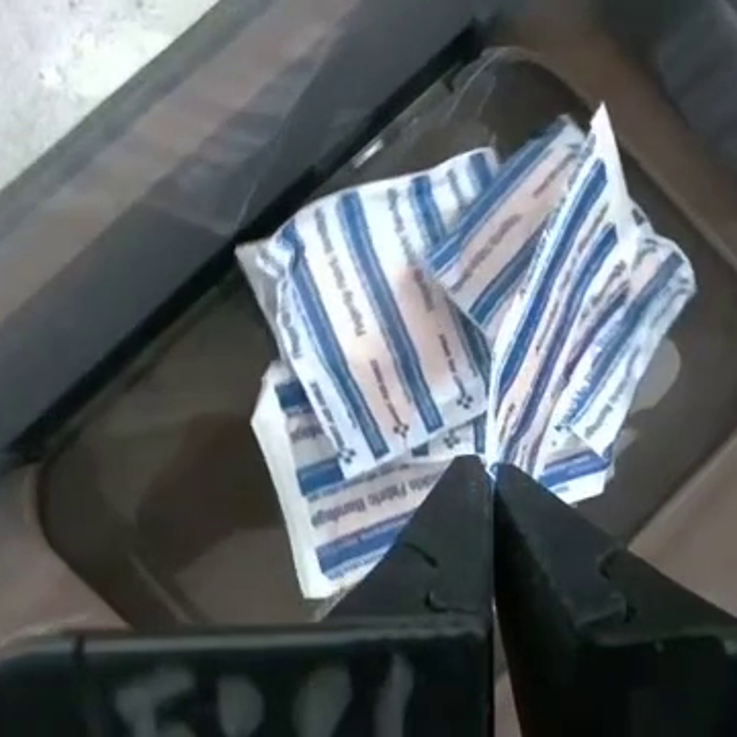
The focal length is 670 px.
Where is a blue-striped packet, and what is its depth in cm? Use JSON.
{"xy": [385, 355], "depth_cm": 16.0}
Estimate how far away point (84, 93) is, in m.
0.166
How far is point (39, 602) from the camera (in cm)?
16.0
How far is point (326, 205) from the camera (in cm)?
16.2
